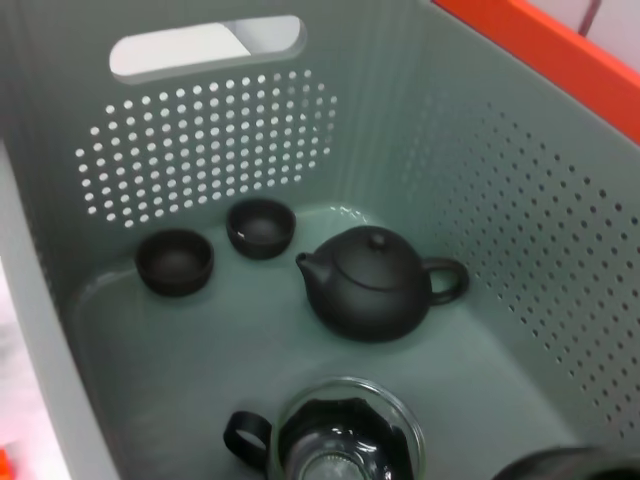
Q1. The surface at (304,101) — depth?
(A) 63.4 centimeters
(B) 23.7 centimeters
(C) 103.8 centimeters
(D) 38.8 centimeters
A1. D

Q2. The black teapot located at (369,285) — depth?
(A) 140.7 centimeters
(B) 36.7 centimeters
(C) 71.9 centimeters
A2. B

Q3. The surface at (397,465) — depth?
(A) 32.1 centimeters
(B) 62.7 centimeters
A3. A

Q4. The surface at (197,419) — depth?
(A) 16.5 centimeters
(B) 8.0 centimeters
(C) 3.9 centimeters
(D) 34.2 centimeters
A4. D

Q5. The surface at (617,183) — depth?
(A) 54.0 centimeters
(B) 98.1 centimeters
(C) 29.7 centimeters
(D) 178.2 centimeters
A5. C

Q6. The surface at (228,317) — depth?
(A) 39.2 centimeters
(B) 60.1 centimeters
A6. A

